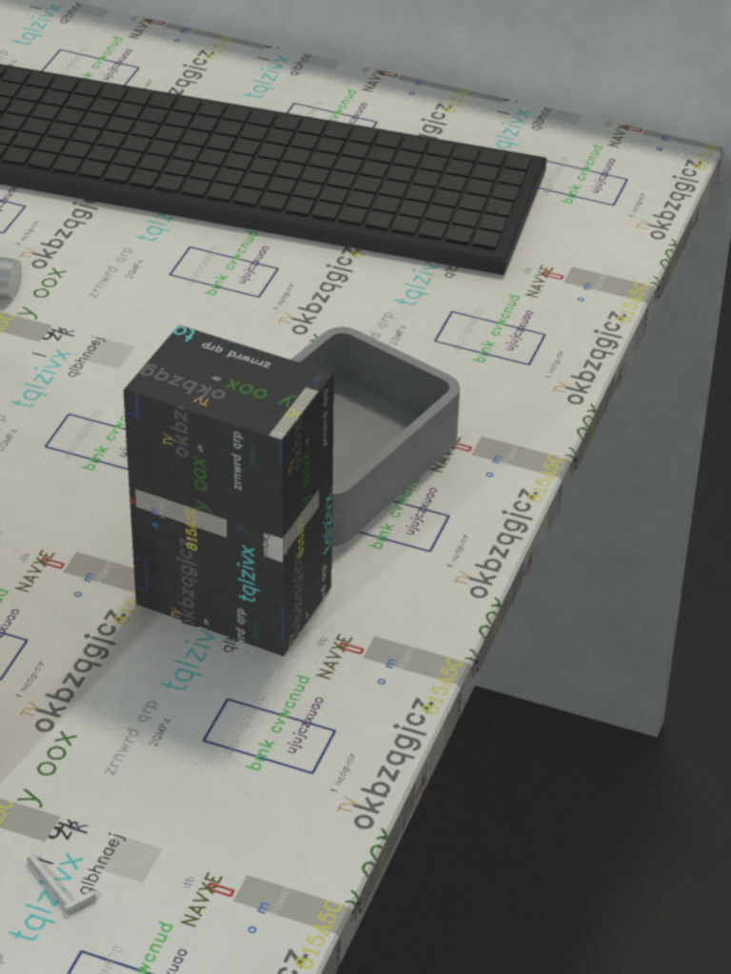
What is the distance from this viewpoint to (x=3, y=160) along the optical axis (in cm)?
182.6

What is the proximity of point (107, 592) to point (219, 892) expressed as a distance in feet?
0.779

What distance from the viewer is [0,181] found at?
1.827 m

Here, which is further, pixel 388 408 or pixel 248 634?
pixel 388 408

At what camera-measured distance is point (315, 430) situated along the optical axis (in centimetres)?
142.3

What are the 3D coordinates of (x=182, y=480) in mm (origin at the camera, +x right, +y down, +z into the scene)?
(-102, -3, 1434)

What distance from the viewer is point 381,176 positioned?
1.818 metres

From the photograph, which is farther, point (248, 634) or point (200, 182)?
point (200, 182)

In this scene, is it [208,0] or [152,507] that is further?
[208,0]

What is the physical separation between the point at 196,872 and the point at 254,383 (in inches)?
10.48

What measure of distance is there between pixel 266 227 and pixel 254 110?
0.128m

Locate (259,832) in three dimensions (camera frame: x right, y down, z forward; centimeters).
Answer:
(-5.7, 18.6, 139.2)

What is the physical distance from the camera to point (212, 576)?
58.00 inches

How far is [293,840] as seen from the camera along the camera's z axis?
1389 millimetres

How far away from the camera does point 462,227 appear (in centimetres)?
177.4

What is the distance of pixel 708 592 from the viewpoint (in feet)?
8.005

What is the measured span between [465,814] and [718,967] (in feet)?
0.847
